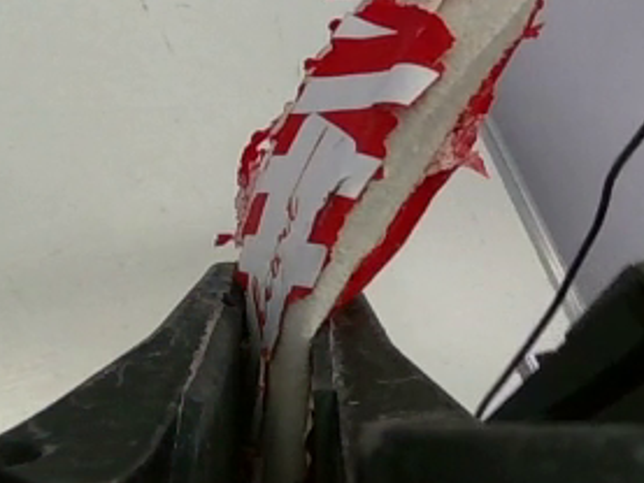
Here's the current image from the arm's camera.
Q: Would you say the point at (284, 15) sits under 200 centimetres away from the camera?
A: yes
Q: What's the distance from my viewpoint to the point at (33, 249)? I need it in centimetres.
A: 50.5 centimetres
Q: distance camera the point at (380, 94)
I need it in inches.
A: 4.2 inches
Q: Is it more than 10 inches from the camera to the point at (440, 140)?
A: no
